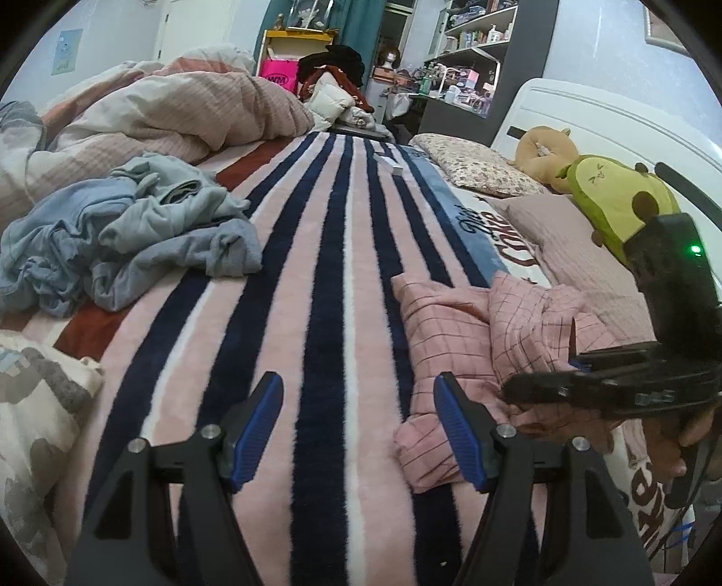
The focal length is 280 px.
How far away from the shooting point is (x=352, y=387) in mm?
202

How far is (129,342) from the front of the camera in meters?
0.172

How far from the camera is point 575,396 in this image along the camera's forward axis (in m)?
0.111

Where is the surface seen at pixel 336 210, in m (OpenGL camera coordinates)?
(-0.039, 0.155, -0.440)

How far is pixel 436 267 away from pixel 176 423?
34.2 centimetres

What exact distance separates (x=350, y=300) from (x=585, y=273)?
0.419m

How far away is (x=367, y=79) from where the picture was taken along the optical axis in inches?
81.89

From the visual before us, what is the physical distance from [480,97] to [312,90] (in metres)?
1.104

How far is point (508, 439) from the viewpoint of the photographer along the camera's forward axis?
0.226 feet

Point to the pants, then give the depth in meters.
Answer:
(456,343), 0.192 meters

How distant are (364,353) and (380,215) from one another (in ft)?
0.980

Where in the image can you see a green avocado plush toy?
[618,203]

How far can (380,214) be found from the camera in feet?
1.519

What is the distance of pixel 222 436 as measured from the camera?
7.0 centimetres

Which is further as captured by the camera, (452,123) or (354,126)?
(354,126)

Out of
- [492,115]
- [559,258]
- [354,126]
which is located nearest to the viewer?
[559,258]

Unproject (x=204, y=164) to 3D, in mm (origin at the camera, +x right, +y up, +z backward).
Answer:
(-365, 326, -512)

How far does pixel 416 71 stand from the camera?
1.943m

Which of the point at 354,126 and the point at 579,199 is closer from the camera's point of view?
the point at 579,199
